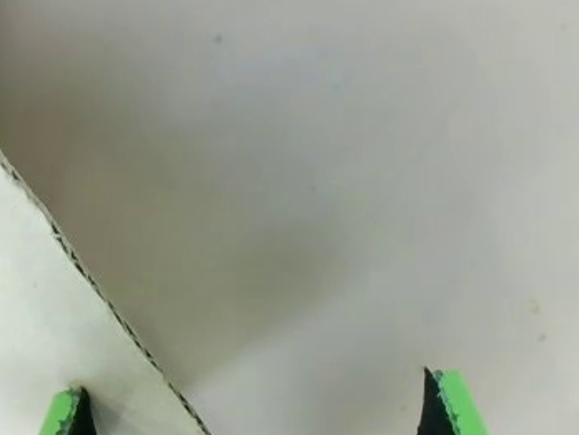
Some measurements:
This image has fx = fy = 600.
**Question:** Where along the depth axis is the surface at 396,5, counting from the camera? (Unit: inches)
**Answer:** I'd estimate 11.5 in.

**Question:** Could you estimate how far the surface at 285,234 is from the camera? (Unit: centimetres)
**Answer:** Roughly 30.3 cm.

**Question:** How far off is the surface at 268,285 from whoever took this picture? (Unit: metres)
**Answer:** About 0.307 m from the camera.

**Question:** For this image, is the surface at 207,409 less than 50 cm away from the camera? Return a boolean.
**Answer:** true

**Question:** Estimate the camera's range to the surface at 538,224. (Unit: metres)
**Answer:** Estimated at 0.329 m.

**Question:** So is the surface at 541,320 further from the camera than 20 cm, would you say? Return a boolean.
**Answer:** true

